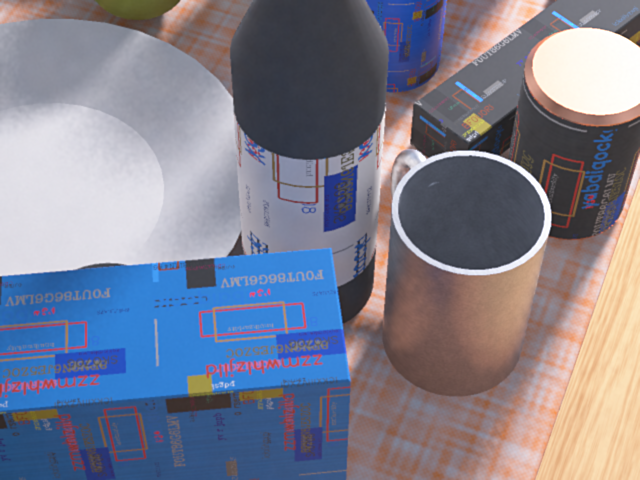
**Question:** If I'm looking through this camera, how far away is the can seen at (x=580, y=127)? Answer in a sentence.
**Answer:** The can seen at (x=580, y=127) has a depth from the camera of 73 cm.

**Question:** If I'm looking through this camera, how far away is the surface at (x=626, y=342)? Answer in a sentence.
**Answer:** The surface at (x=626, y=342) has a depth from the camera of 169 cm.

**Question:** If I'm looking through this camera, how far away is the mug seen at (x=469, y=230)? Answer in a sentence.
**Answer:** The mug seen at (x=469, y=230) has a depth from the camera of 75 cm.

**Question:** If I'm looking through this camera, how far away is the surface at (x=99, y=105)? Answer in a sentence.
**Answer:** The surface at (x=99, y=105) has a depth from the camera of 87 cm.

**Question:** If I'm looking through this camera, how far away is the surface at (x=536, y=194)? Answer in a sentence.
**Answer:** The surface at (x=536, y=194) has a depth from the camera of 69 cm.

